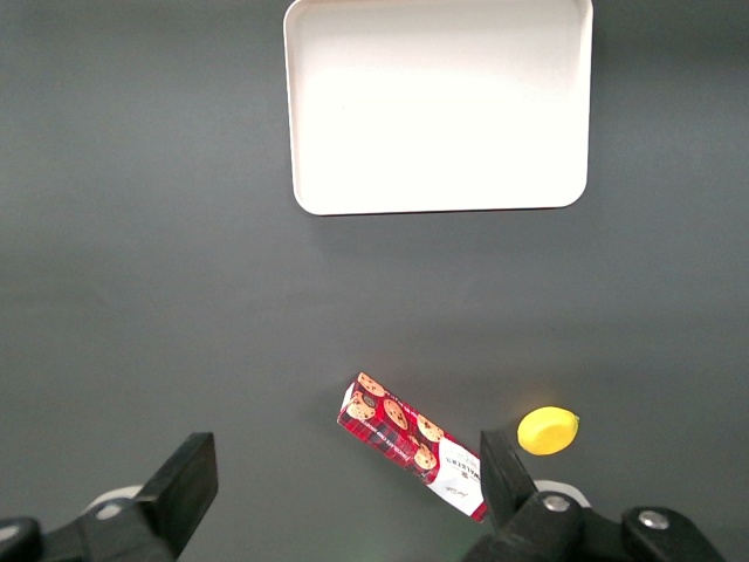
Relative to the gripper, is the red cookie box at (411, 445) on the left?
no
